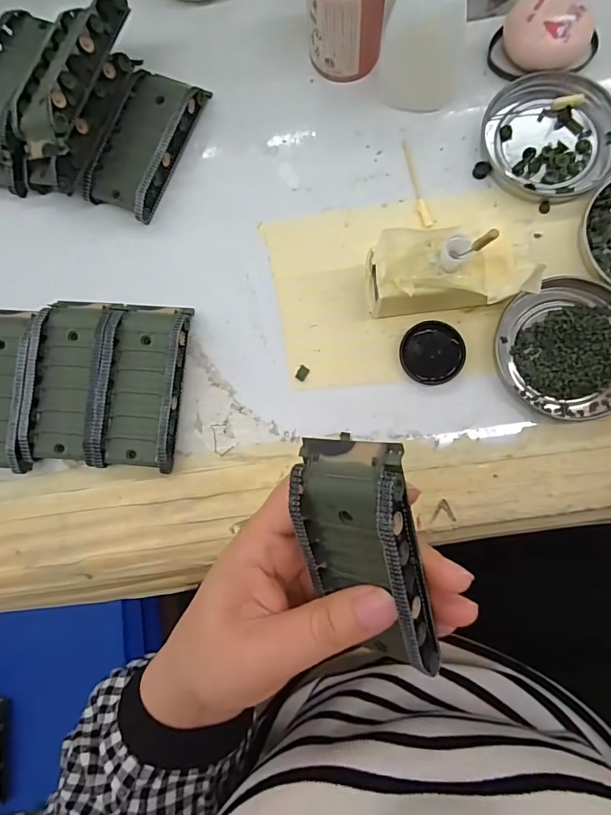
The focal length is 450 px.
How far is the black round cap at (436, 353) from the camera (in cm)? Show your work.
Opposite edges: (398, 352), (466, 352)
Actual span: about 3.8 cm
Span in pixels = 466 - 398 = 68 px
Depth = focal length * actual span / span in pixels = 450 * 3.8 / 68 = 25.1 cm
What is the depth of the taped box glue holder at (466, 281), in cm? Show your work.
Opposite edges: (367, 285), (544, 268)
Actual span: about 9.6 cm
Span in pixels = sqrt((544 - 367)^2 + (285 - 268)^2) = 178 px
Depth = focal length * actual span / span in pixels = 450 * 9.6 / 178 = 24.3 cm
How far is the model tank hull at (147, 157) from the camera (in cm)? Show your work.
Opposite edges: (176, 80), (115, 205)
Actual span: about 8.7 cm
Span in pixels = sqrt((176 - 115)^2 + (205 - 80)^2) = 139 px
Depth = focal length * actual span / span in pixels = 450 * 8.7 / 139 = 28.2 cm
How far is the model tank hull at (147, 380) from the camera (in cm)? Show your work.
Opposite edges: (152, 306), (141, 466)
Actual span: about 9.3 cm
Span in pixels = sqrt((152 - 141)^2 + (466 - 306)^2) = 160 px
Depth = focal length * actual span / span in pixels = 450 * 9.3 / 160 = 26.2 cm
